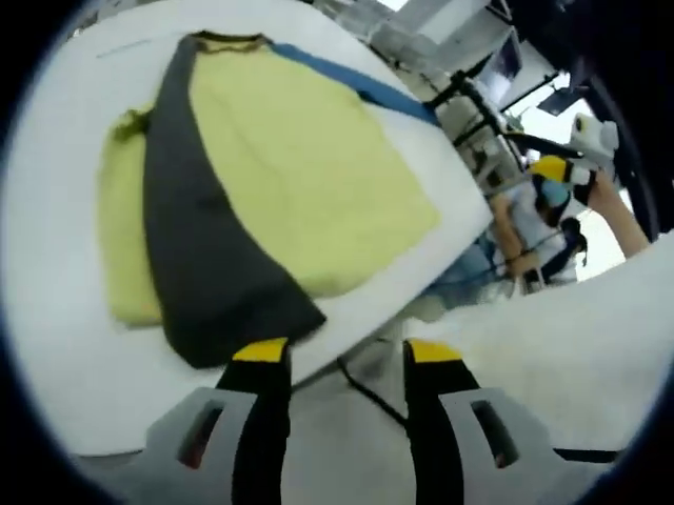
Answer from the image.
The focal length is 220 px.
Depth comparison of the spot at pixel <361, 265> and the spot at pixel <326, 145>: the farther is the spot at pixel <326, 145>.
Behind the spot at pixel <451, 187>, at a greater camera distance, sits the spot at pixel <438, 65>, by 269.6 centimeters.
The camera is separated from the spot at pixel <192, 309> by 10.5 centimeters.
